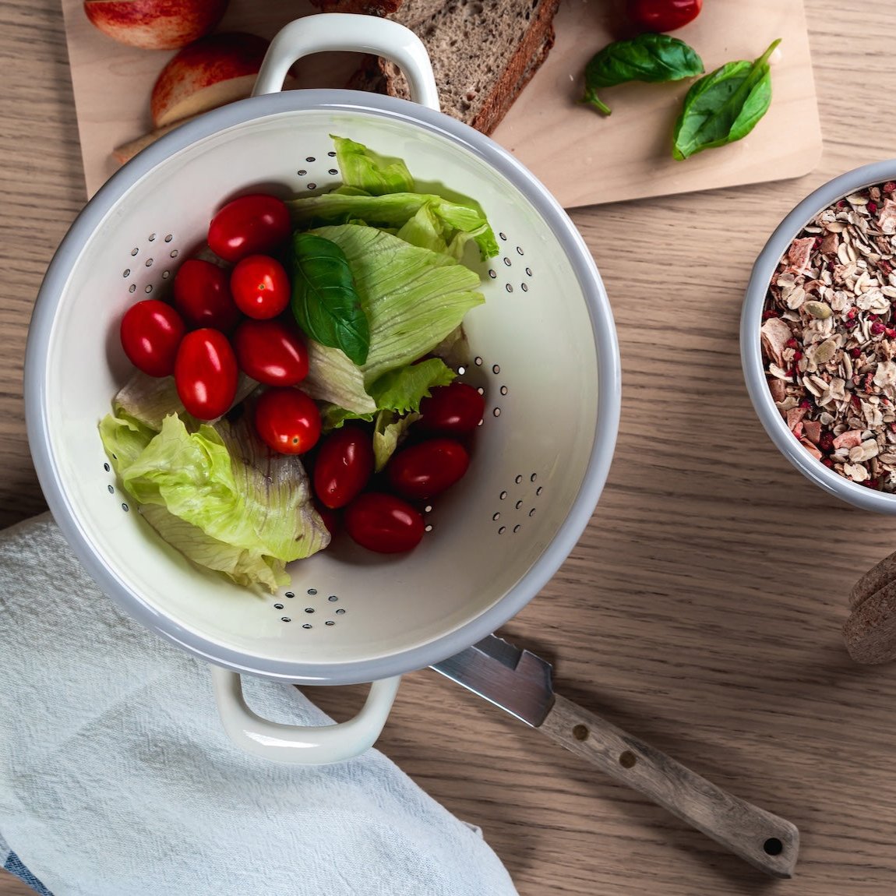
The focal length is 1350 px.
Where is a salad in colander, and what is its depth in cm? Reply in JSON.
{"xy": [304, 372], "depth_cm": 55.3}
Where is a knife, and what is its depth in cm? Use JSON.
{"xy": [622, 753], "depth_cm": 64.0}
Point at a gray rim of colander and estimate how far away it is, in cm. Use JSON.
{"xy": [602, 421], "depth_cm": 49.1}
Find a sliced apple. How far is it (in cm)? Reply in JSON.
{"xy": [207, 75], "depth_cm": 60.5}
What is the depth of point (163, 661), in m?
0.663
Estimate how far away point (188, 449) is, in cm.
52.5
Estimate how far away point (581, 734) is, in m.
0.638
